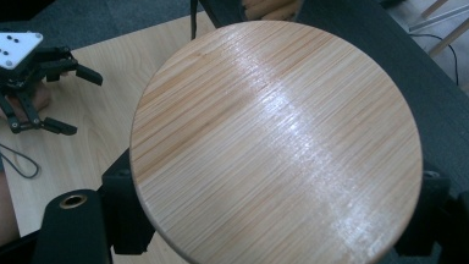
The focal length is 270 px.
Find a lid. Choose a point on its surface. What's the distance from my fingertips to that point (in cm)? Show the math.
Where the fingertips would meet: at (260, 146), depth ≈ 11.2 cm
Lid: at (274, 144), depth ≈ 6.8 cm
Forward = object depth − fingertip depth = 6.8 − 11.2 = -4.4 cm
Right of the fingertips ≈ 0.0 cm
Down from the fingertips ≈ -0.4 cm
Total distance = √(forward² + right² + down²) = √((-4.4)² + 0.0² + (-0.4)²) = 4.4 cm
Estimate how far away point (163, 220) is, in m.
0.06
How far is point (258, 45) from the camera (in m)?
0.08
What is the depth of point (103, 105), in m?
0.47
